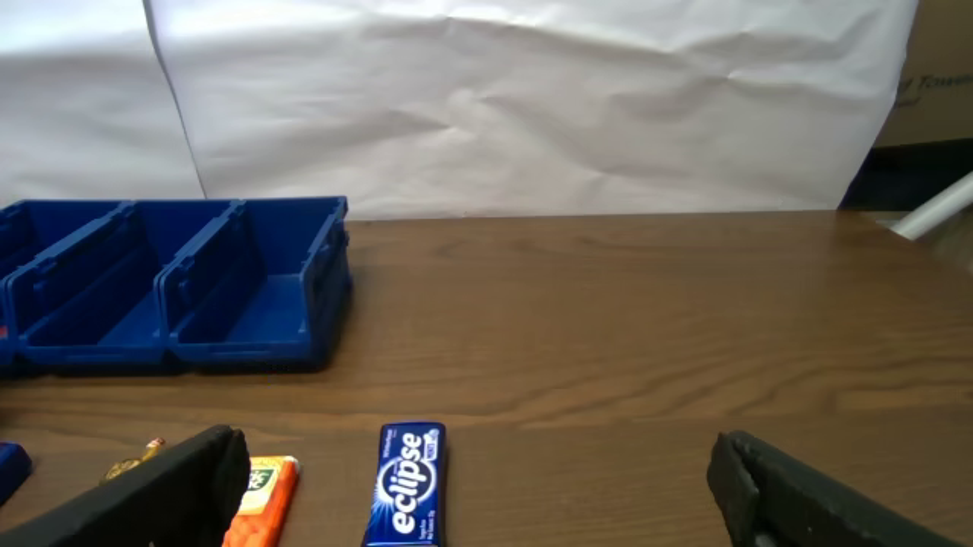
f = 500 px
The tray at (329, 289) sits 32.0 cm from the gripper's fingertips.
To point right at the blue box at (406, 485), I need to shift 4.3 cm to the left and 14.5 cm down.
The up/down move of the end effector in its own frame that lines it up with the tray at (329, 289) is 12.1 cm down.
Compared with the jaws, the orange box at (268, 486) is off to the left.
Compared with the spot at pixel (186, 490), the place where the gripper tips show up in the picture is higher.
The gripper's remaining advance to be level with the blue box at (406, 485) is 10.4 cm.
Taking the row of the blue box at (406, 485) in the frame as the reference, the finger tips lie above it.
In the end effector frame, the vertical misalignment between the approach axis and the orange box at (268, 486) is 15.2 cm down.
